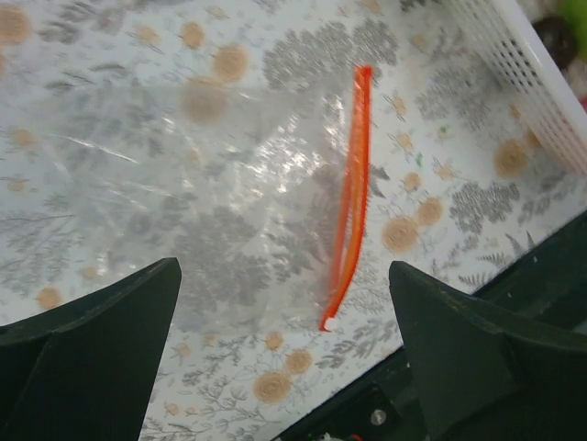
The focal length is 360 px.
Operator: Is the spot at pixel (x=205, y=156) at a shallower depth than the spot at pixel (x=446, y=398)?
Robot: nope
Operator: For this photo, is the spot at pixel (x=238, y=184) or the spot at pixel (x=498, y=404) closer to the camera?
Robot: the spot at pixel (x=498, y=404)
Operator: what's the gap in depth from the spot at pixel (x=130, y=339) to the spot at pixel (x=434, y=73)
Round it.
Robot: 25 cm
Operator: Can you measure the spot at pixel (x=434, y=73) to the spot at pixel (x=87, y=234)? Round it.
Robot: 37 cm
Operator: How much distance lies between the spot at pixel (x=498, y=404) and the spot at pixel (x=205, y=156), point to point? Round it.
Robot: 30 cm
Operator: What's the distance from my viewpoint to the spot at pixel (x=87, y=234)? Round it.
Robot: 33 cm
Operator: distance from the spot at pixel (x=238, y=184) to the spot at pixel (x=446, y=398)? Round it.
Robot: 27 cm
